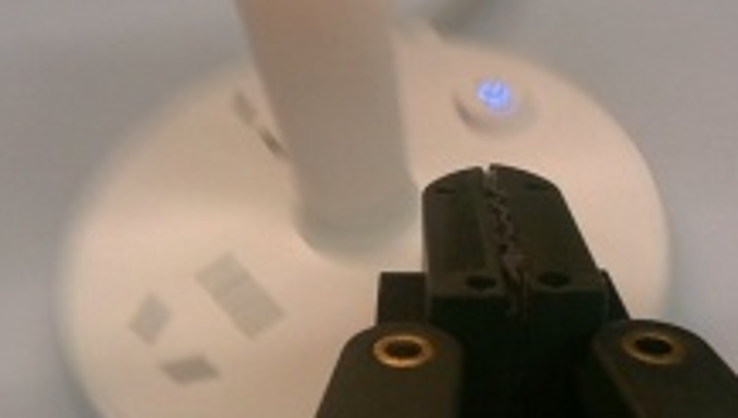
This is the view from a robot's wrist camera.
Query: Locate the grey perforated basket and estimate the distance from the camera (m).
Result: not in this picture
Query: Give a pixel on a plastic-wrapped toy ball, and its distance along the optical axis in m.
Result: plastic-wrapped toy ball not visible
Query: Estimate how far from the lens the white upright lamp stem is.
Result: 0.104 metres
